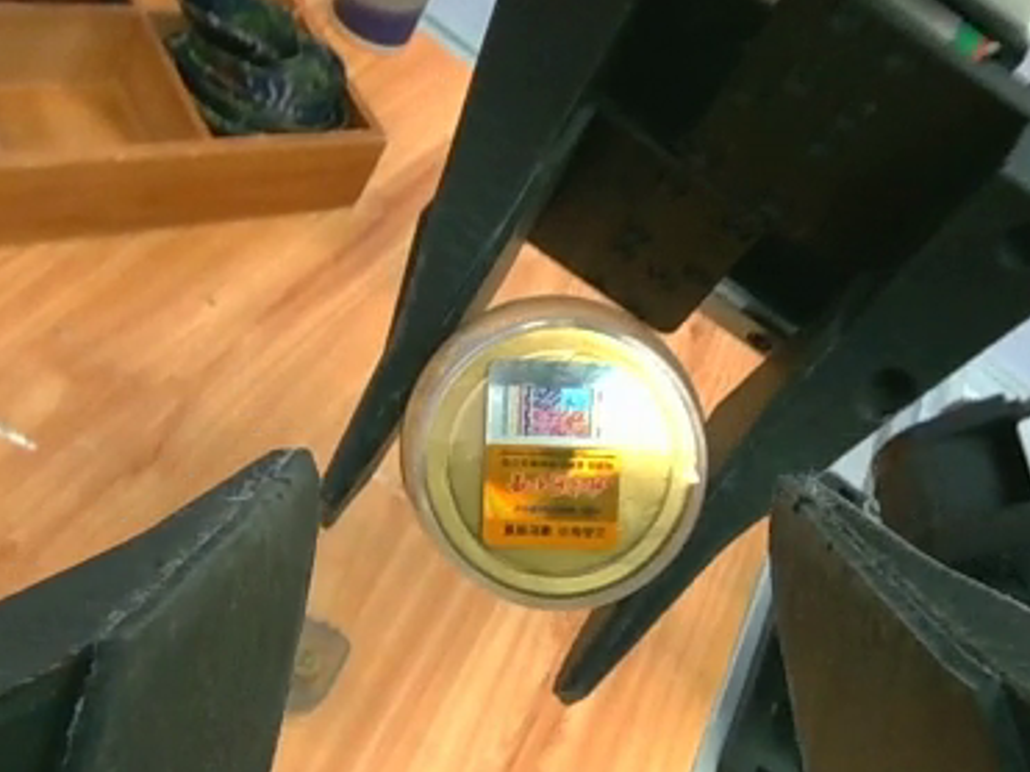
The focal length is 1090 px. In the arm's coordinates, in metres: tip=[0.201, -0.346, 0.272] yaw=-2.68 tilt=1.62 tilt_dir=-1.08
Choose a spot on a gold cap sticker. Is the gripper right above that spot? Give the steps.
Gold cap sticker: at (556, 459)
Spot straight below the gripper: (539, 489)
Offset right in the image: about -0.001 m
Offset up in the image: about 0.000 m
Image right, in the arm's axes = (cos(yaw), sin(yaw)) = (cos(-2.68), sin(-2.68)) = (-0.895, -0.445)
Image up, in the arm's axes = (-sin(yaw), cos(yaw)) = (0.445, -0.895)
Move = offset right * image right + offset up * image up = -0.001 * (-0.895, -0.445) + 0.000 * (0.445, -0.895) = (0.001, 0.000) m
New position = tip + move = (0.201, -0.346) + (0.001, 0.000) = (0.202, -0.346) m
Length of the move = sqrt(0.001^2 + 0.000^2) = 0.001 m
Lined up (within 0.02 m)? 0.001 < 0.02, so yes
